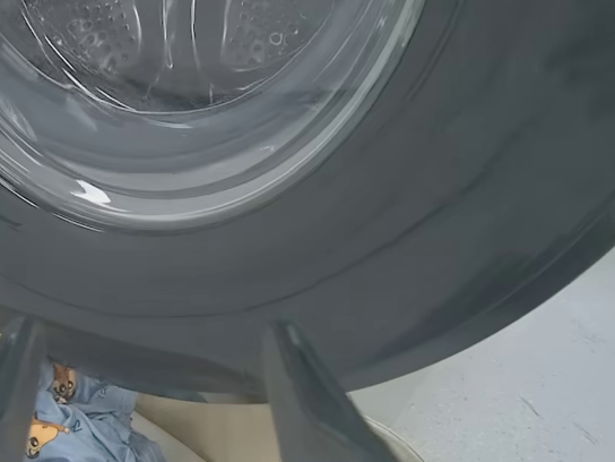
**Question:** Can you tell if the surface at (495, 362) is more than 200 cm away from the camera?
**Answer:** no

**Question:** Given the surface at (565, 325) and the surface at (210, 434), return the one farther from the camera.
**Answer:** the surface at (565, 325)

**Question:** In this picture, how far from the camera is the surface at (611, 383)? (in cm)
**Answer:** 89.6 cm

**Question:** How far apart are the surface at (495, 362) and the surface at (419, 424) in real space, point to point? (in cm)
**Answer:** 19.5 cm

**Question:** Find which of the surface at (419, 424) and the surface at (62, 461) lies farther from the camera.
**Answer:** the surface at (419, 424)

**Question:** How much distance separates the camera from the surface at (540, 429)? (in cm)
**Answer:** 78.0 cm

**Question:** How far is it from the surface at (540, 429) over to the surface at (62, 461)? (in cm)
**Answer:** 64.1 cm

